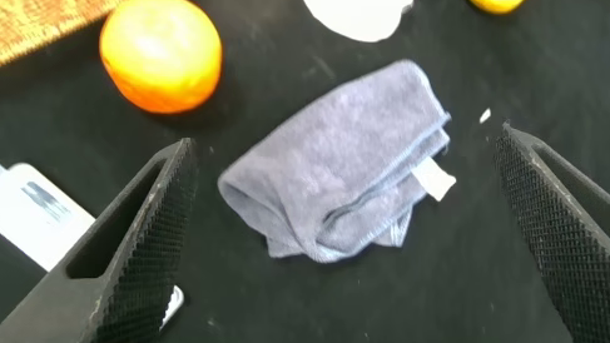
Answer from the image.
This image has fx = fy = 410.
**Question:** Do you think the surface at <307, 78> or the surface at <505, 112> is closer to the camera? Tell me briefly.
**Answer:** The surface at <307, 78>, by the look of it.

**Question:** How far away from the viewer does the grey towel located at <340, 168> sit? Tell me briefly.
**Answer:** Close to 28.7 centimeters.

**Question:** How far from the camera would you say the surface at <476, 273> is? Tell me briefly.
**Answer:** Around 32.0 centimeters.

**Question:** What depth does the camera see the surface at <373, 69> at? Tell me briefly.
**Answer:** Approximately 35.3 centimeters.

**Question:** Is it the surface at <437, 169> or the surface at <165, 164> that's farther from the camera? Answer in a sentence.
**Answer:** The surface at <437, 169> lies farther out.

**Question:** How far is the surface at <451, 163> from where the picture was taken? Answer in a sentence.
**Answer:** It's roughly 34.7 centimeters from the lens.

